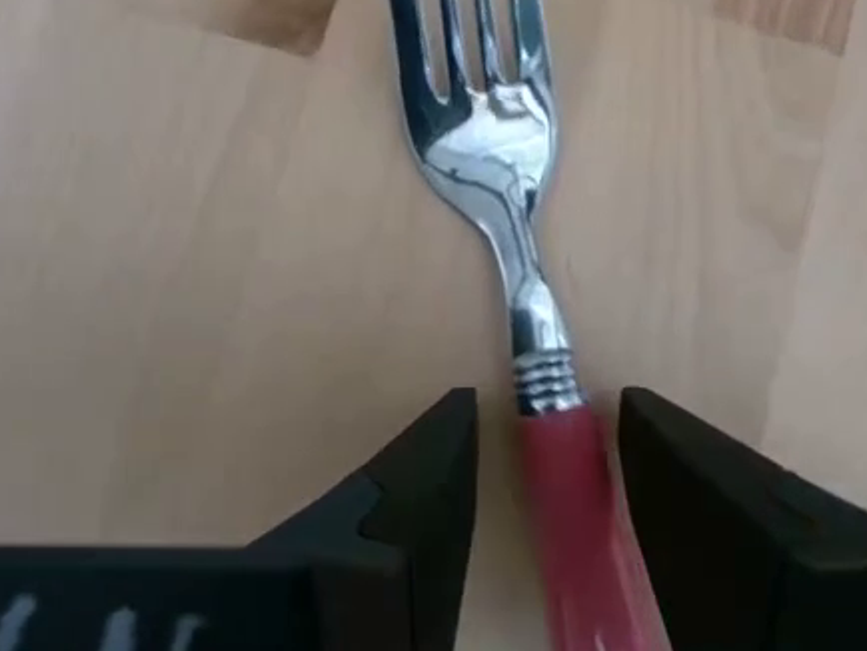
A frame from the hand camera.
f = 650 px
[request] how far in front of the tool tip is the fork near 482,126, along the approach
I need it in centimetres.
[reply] 1.5 cm
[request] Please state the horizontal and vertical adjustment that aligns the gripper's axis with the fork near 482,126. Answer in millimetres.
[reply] 10 mm to the left, 45 mm up
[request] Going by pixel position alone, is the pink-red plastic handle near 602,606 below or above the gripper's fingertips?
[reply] Below
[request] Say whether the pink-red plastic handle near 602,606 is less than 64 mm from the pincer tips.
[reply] Yes
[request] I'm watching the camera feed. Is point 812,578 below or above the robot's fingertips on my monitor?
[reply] Below
